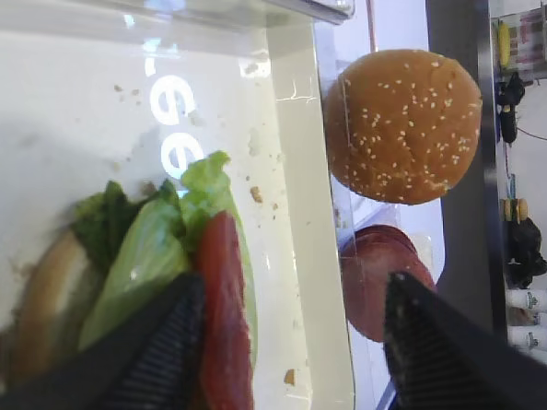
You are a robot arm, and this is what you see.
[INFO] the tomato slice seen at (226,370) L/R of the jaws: left
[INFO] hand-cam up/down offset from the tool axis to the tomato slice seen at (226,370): 1 cm down
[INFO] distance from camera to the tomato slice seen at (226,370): 11 cm
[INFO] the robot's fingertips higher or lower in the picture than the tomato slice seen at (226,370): higher
